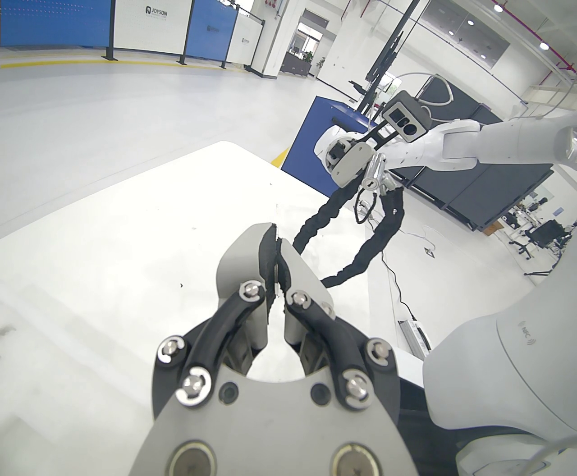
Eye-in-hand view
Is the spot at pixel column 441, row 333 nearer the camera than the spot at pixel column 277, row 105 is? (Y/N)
Y.
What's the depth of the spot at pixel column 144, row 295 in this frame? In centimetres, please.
30
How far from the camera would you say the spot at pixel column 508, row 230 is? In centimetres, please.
453
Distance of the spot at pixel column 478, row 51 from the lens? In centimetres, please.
434
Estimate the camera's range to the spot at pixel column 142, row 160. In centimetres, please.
149
